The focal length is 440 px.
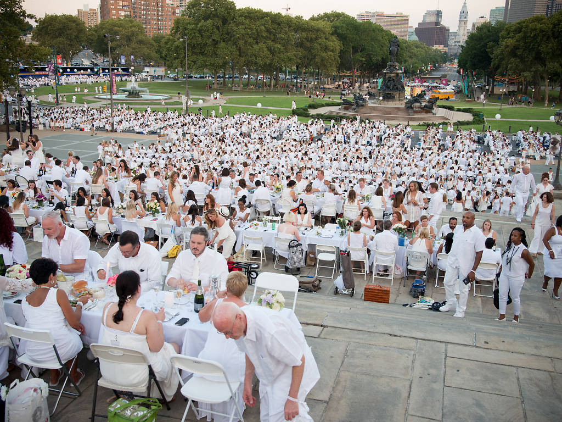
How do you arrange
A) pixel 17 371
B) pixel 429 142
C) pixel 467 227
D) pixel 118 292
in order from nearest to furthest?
pixel 118 292 < pixel 17 371 < pixel 467 227 < pixel 429 142

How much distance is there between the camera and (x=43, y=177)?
15.1 meters

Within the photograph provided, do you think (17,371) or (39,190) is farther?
(39,190)

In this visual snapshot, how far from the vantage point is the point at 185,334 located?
15.8 feet

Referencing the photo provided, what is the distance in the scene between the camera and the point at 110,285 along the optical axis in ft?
19.3

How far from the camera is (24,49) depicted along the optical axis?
2778 centimetres

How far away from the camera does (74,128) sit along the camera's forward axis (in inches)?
1419

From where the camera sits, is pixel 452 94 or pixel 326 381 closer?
pixel 326 381

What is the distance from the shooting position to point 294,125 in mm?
35375

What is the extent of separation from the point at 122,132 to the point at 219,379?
34.4 metres

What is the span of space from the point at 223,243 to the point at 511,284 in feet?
17.1

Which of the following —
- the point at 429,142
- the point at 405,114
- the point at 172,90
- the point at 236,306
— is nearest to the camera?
the point at 236,306

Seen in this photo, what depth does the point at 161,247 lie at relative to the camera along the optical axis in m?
10.9

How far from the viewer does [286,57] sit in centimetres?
6894

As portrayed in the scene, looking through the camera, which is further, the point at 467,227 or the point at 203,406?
the point at 467,227

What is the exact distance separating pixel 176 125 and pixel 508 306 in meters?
28.2

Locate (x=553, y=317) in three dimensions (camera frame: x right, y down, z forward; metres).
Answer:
(4.90, 1.91, 7.82)

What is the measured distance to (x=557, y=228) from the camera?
27.2ft

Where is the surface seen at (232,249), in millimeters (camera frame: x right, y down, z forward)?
(-1169, 942, 10602)

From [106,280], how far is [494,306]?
22.9 feet

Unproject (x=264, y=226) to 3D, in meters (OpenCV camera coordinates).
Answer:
(-0.39, 0.37, 10.61)

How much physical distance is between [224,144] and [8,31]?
1514 cm

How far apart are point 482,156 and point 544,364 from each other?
1927cm
